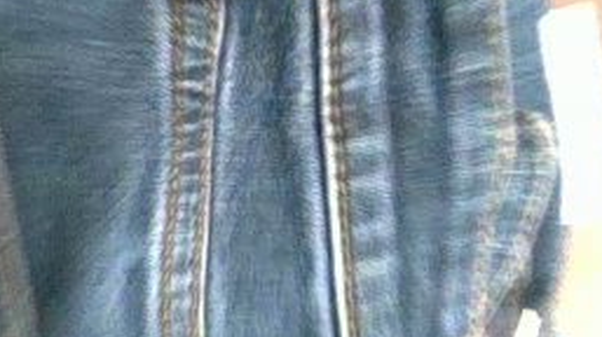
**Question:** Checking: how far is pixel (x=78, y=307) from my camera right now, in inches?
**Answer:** 5.3 in.

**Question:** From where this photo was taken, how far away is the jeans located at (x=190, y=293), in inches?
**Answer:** 6.0 in.

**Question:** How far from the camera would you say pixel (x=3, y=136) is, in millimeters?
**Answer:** 116 mm.

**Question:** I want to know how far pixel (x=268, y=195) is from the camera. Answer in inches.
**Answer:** 6.0 in.

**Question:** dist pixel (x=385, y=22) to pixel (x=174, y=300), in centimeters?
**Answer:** 6.8 cm.

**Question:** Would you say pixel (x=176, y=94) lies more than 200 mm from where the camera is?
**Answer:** No.

